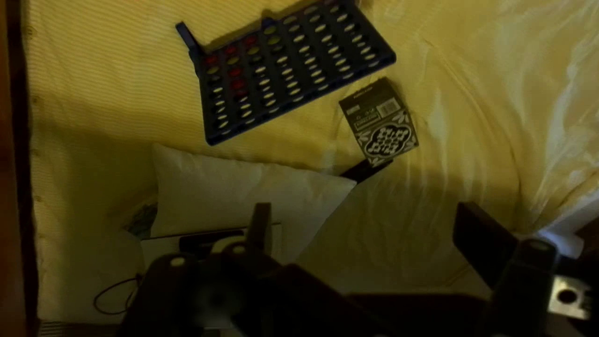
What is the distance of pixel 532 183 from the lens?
41.62 inches

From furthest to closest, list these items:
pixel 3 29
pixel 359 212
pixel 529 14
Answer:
pixel 359 212
pixel 529 14
pixel 3 29

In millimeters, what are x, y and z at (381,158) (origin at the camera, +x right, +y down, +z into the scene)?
(169, -25, 733)

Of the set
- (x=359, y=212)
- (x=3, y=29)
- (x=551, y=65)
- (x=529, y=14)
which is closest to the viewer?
(x=3, y=29)

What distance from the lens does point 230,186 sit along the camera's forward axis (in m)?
0.708

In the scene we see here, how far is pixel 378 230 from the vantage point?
1135 millimetres

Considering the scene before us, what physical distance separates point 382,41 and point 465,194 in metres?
0.792

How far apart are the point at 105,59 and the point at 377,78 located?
495 millimetres

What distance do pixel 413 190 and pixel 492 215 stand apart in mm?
402

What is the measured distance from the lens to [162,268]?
0.345 ft

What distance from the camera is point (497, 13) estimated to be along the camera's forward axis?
63.5cm

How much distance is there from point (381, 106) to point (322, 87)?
10.97 inches

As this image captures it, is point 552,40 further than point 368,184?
No

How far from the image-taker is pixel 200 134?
0.701m

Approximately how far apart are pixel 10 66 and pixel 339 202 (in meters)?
0.656

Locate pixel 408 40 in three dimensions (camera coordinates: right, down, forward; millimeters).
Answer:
(192, -236, 622)

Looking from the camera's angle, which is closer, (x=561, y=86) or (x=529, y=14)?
(x=529, y=14)

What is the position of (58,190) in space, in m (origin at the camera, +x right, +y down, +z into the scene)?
(-0.515, 0.041, 0.725)

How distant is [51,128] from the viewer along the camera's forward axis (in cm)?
62.7

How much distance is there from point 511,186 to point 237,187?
883mm

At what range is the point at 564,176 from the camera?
104.4 cm

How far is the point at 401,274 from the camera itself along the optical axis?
4.633 feet

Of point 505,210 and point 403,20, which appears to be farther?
point 505,210
